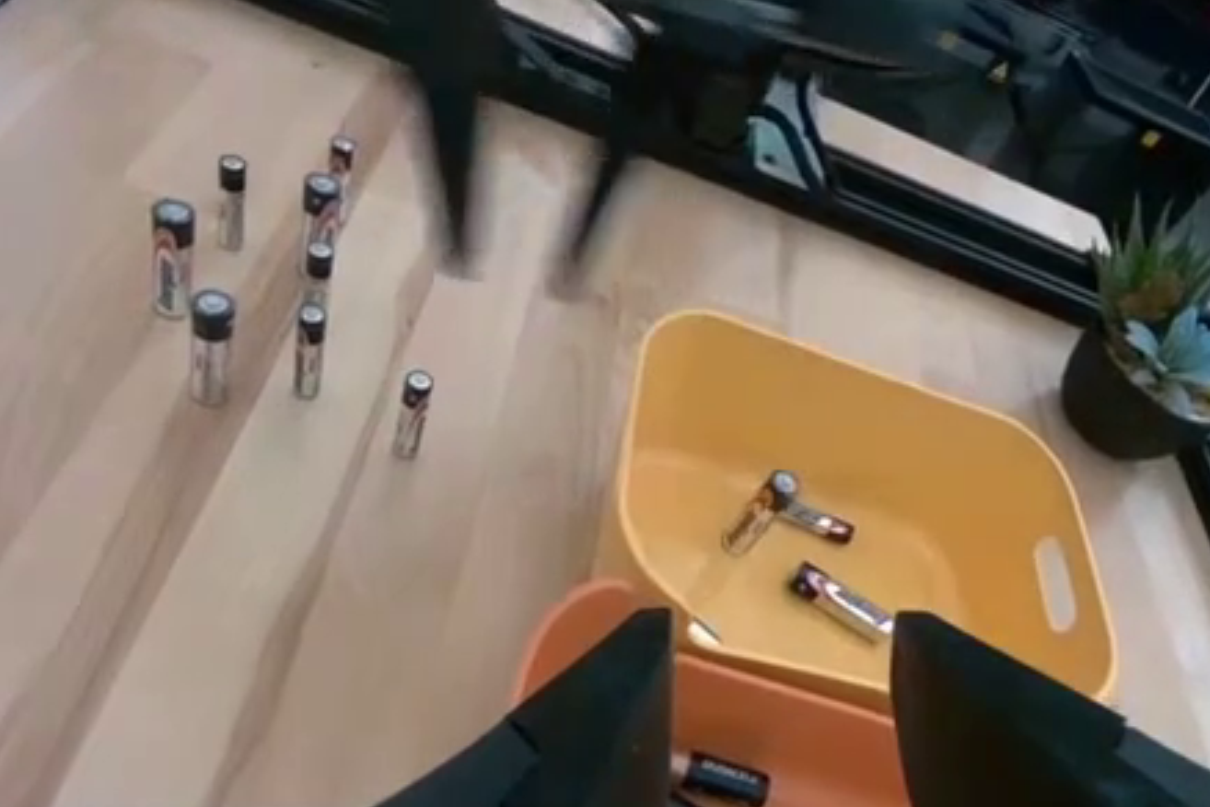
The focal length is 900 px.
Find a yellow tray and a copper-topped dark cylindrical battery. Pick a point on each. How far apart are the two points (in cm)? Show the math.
Yellow tray: pixel (910, 462), depth ≈ 41.8 cm
Copper-topped dark cylindrical battery: pixel (236, 167), depth ≈ 35.5 cm
Gap across the image ≈ 30.7 cm
Depth gap = 41.8 - 35.5 = 6.3 cm
Distance = √(gap across the image² + depth gap²) = √(30.7² + 6.3²) = 31.3 cm
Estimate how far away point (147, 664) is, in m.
0.276
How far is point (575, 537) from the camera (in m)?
0.369
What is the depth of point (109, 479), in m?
0.306
